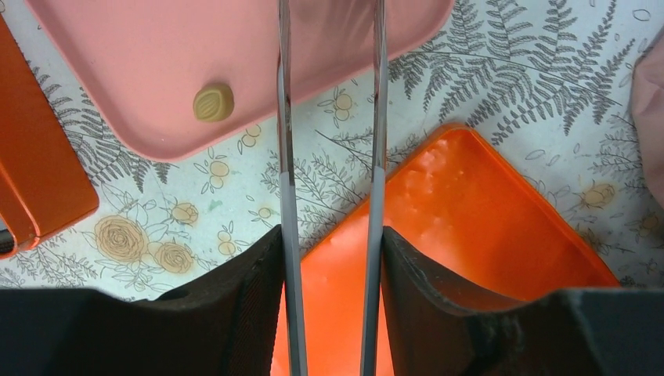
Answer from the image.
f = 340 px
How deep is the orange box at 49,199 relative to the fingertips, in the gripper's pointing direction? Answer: It's 4.4 cm.
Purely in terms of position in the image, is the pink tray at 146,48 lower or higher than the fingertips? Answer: The pink tray at 146,48 is higher in the image.
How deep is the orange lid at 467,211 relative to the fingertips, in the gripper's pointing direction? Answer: It's 5.7 cm.
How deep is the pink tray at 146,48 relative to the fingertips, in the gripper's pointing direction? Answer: It's 11.4 cm.
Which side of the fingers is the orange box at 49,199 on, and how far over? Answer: Best guess: 17.1 cm left.
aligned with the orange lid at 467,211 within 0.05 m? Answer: No
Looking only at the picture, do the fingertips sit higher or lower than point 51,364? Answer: The fingertips are higher in the picture.
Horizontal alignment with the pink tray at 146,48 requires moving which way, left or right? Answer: Going by the photo, left.
